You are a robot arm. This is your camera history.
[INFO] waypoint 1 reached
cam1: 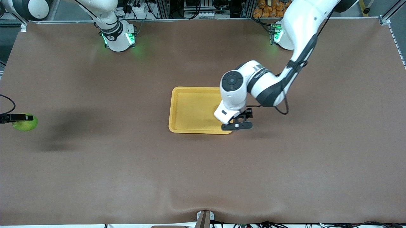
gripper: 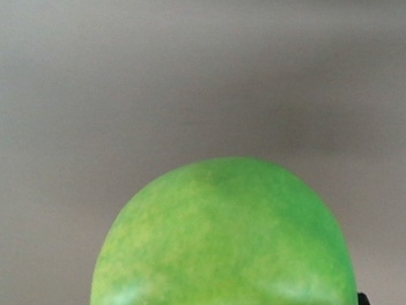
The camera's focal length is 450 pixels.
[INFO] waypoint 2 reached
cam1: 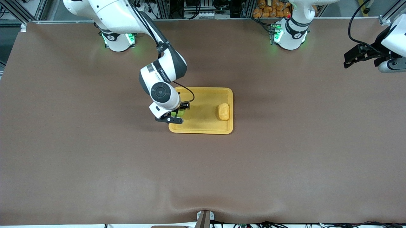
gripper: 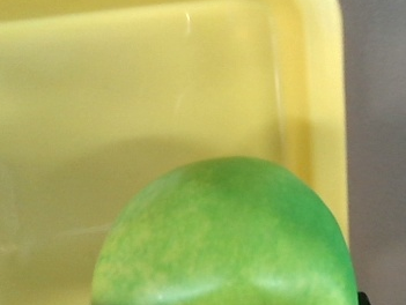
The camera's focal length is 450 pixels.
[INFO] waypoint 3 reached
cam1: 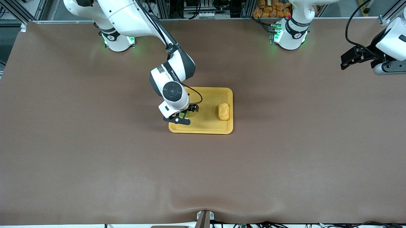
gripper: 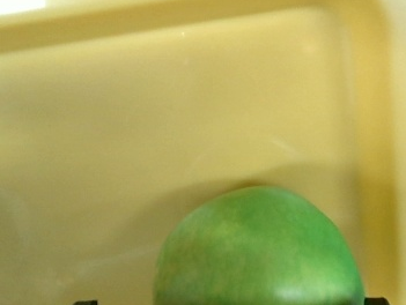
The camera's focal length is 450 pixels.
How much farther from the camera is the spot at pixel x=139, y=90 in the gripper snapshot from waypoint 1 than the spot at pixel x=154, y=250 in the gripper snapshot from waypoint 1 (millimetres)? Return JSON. {"estimate_mm": 252}
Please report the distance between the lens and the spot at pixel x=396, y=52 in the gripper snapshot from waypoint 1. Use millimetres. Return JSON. {"estimate_mm": 279}
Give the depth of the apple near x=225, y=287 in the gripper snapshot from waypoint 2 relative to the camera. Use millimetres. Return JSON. {"estimate_mm": 108}
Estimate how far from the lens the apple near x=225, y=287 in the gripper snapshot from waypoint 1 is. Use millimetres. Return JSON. {"estimate_mm": 106}
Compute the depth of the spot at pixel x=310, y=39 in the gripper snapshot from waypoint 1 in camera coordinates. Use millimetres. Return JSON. {"estimate_mm": 297}
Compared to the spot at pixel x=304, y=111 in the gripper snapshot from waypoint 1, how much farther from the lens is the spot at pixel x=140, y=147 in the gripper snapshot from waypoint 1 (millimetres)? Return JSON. {"estimate_mm": 68}
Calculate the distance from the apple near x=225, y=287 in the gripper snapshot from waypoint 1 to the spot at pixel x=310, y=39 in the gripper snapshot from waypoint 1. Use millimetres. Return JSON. {"estimate_mm": 230}
